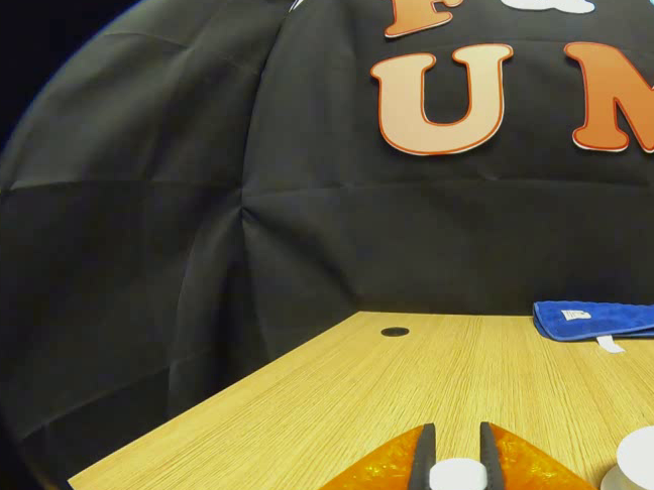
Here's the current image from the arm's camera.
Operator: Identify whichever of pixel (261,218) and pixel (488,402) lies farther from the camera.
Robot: pixel (261,218)
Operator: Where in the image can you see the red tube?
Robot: No red tube visible
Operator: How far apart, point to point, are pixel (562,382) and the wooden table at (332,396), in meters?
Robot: 0.308
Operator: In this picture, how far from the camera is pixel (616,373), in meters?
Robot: 0.275
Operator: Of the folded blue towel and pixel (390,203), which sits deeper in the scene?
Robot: pixel (390,203)
